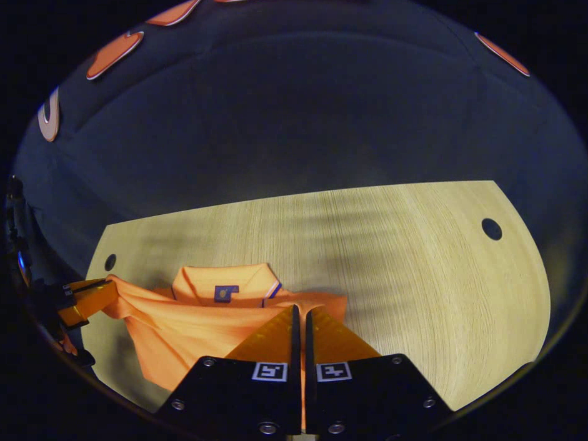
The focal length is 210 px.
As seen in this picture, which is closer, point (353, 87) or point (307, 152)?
point (353, 87)

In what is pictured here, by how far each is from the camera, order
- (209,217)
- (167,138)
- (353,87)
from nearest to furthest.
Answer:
1. (353,87)
2. (167,138)
3. (209,217)

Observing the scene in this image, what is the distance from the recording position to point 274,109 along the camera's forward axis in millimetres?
199

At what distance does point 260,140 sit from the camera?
241 millimetres

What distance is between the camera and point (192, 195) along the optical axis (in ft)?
1.12

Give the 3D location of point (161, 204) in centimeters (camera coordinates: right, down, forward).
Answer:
(-28.1, -4.0, 35.7)

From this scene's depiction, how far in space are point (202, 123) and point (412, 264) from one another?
1.134ft

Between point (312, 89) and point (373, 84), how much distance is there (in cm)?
7.0

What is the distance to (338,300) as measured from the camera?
0.708ft

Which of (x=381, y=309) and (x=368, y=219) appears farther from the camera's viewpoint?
(x=368, y=219)

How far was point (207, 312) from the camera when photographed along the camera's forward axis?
19.1 cm

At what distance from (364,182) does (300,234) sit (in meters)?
0.15

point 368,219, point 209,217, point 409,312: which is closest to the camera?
point 409,312

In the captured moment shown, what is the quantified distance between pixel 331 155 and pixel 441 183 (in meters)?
0.24

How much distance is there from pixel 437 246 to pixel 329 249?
0.16 metres

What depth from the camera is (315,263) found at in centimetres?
26.0

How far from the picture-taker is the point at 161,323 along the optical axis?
201 mm

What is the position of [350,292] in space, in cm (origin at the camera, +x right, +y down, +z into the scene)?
(6.9, 9.9, 22.4)

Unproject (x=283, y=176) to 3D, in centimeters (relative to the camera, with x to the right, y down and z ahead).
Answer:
(-1.7, -7.9, 30.8)

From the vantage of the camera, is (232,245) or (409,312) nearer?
(409,312)

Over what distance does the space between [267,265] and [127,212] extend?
41.2 cm

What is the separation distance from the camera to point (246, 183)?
320 mm

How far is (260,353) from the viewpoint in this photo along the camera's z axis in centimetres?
7.8
